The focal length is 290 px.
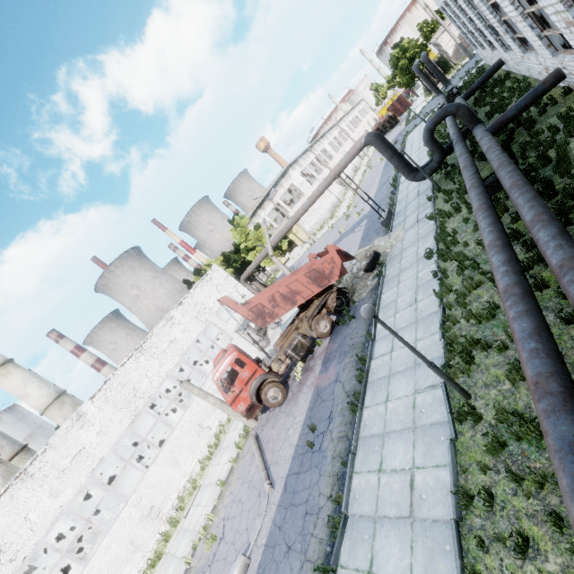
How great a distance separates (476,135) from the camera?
14.0 metres

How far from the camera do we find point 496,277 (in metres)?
6.85

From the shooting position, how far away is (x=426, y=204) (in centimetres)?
1680

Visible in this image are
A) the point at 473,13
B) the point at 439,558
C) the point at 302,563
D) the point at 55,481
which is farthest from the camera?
the point at 473,13

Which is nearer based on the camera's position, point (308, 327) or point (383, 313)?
point (383, 313)

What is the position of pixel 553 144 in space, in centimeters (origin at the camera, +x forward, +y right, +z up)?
(1062, 988, 526)

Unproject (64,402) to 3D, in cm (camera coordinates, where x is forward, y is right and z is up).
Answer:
(3053, -2371, -1226)

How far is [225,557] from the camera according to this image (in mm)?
10172

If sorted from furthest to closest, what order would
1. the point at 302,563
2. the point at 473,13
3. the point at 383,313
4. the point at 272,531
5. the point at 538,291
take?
1. the point at 473,13
2. the point at 383,313
3. the point at 272,531
4. the point at 302,563
5. the point at 538,291

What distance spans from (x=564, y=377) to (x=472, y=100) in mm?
27836

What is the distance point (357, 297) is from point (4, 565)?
19.9 metres

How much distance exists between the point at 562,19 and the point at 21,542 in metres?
27.9

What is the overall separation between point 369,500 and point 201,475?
513 inches

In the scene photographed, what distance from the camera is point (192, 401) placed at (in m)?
19.8

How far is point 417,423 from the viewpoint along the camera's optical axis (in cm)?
745

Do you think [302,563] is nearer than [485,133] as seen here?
Yes

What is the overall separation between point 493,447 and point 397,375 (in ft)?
12.4

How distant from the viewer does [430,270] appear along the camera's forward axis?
38.6 feet

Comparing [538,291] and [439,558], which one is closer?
[439,558]

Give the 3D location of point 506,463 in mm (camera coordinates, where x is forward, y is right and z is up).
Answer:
(5336, 4077, -3277)

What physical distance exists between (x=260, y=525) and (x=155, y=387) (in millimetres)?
12285

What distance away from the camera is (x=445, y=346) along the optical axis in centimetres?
791

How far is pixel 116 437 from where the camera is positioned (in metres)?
16.5
